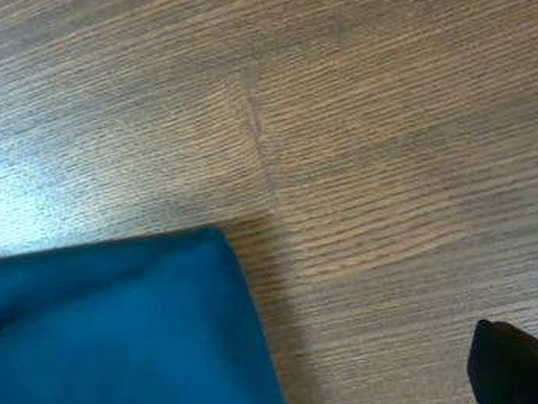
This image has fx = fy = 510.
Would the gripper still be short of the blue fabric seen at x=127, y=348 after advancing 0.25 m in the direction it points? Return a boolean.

False

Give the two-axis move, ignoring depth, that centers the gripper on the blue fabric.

To face the blue fabric head-on, the hand should translate 0.053 m to the left and 0.110 m down.

